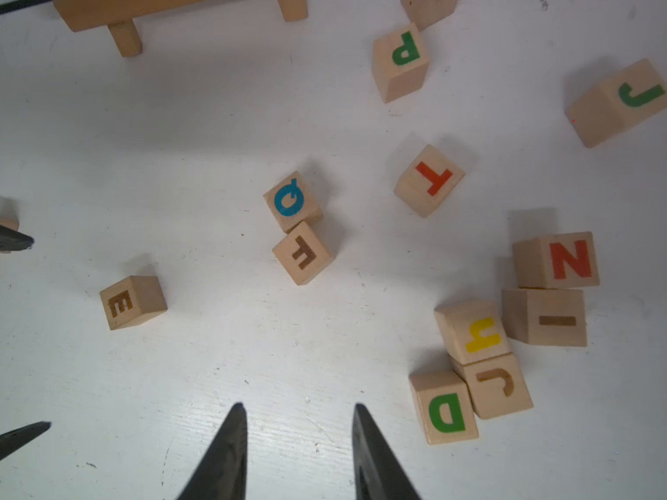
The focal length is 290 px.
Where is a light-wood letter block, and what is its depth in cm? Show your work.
Location: (438, 390)
Endpoints: (416, 412), (470, 401)
Span in pixels = sqrt((470 - 416)**2 + (412 - 401)**2) = 55 px
Physical span ~ 3.1 cm
Distance from the camera = focal length * physical span / span in pixels = 290 * 3.1 / 55 = 16.3 cm
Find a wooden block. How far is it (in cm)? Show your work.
Location: (634, 94)
Endpoints: (606, 79), (632, 126)
Span in pixels = sqrt((632 - 606)**2 + (126 - 79)**2) = 54 px
Physical span ~ 3.0 cm
Distance from the camera = focal length * physical span / span in pixels = 290 * 3.0 / 54 = 16.1 cm
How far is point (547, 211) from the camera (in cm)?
19.9
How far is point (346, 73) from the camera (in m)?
0.23
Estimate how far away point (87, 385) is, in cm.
25.2
